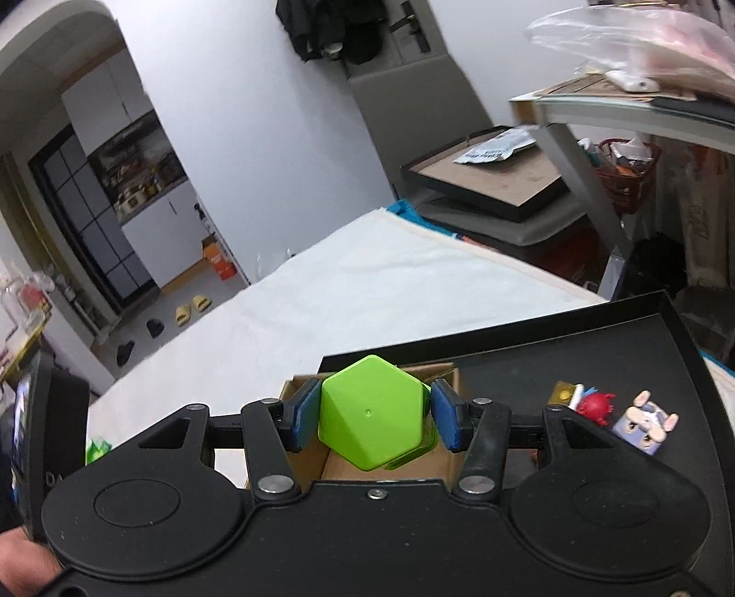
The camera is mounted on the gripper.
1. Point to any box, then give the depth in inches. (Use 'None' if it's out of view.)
(311, 459), 11.5 in
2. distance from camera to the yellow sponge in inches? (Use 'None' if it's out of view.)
None
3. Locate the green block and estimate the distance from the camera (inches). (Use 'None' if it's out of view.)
(371, 416), 4.7 in
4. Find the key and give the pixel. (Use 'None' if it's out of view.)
None
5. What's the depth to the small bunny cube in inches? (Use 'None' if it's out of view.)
7.4 in
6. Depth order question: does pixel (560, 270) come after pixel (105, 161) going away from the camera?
no
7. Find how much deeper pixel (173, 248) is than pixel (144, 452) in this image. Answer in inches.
92.2 in
